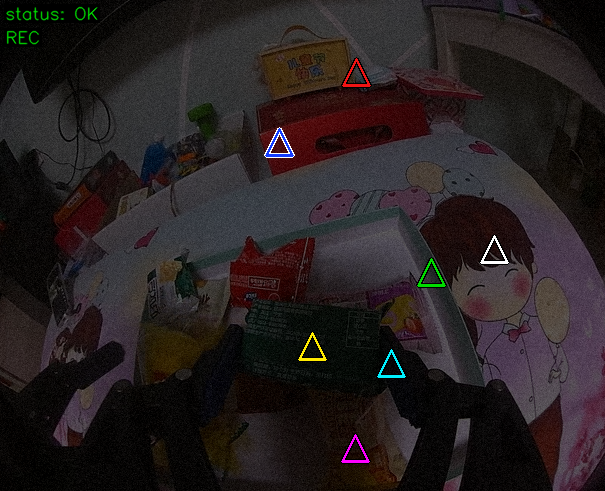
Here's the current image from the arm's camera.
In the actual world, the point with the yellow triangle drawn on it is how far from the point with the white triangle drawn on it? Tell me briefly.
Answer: Straight line: 203 millimeters.
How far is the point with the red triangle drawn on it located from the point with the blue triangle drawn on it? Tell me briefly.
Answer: Around 303 millimeters, point to point.
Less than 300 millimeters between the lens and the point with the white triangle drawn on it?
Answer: Yes
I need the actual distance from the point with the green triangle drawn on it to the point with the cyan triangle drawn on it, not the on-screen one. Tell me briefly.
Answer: Roughly 114 millimeters.
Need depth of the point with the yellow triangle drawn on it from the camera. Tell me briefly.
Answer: It's about 104 millimeters away.
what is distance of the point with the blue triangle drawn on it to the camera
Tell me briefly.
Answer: Around 363 millimeters.
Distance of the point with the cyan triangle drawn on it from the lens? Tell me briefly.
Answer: About 89 millimeters from the camera.
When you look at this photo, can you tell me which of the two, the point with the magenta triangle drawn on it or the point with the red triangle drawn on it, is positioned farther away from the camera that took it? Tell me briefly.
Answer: the point with the red triangle drawn on it
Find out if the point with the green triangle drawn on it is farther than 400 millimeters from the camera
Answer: No
